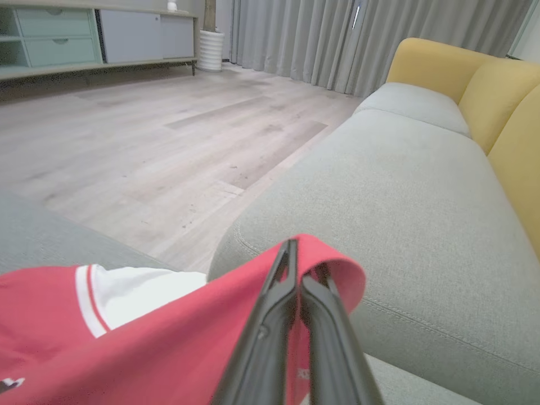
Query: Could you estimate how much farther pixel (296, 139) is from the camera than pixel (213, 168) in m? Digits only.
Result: 0.44
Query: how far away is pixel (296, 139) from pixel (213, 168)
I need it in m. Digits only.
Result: 0.65
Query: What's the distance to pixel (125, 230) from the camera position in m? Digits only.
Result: 0.90
